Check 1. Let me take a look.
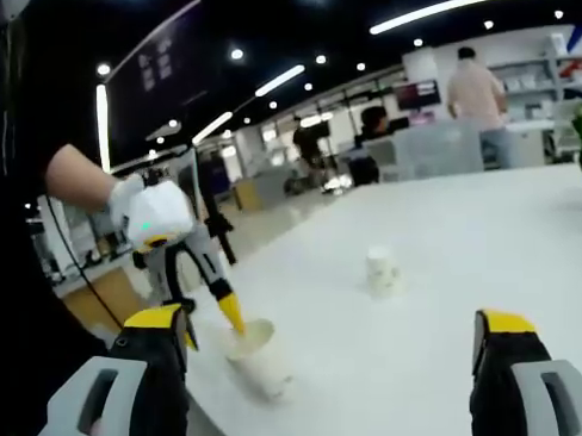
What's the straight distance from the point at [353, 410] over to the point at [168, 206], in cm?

about 30.1 centimetres

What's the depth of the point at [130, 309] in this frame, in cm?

about 163.6 centimetres

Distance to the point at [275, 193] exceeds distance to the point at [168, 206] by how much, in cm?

about 503.6 centimetres

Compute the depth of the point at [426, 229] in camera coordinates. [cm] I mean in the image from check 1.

about 59.8 centimetres

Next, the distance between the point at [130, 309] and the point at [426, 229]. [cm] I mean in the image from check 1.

about 207.7 centimetres

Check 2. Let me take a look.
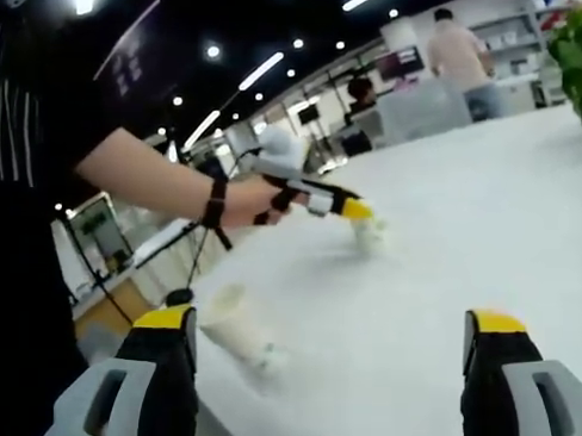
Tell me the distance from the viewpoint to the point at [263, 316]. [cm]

about 39.3 centimetres

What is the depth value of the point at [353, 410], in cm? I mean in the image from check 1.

about 22.6 centimetres

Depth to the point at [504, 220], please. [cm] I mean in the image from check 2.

about 27.3 centimetres

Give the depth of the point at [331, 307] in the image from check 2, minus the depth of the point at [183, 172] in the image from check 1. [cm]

-50.7 centimetres

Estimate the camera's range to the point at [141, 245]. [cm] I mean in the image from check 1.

about 22.0 centimetres

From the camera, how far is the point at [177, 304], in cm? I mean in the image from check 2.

about 57.7 centimetres

